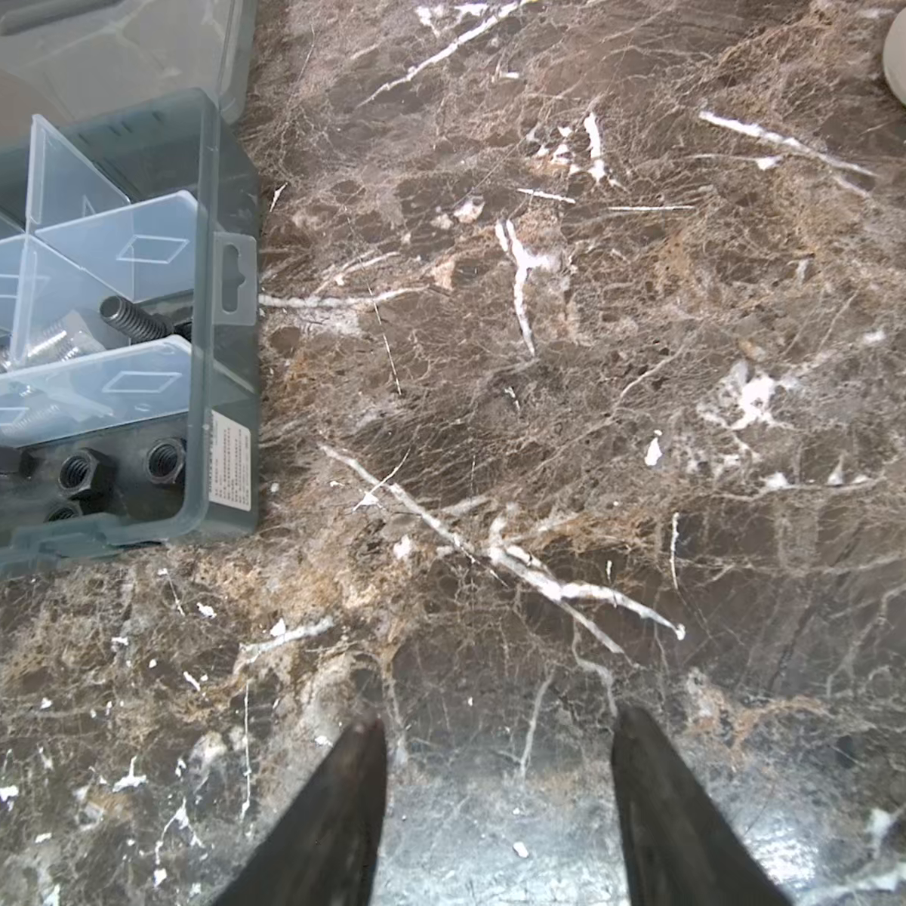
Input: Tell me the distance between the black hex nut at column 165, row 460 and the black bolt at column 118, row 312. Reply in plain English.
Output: Somewhere around 2.5 inches.
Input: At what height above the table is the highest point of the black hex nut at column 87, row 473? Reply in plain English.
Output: Its top is 0.6 inches up.
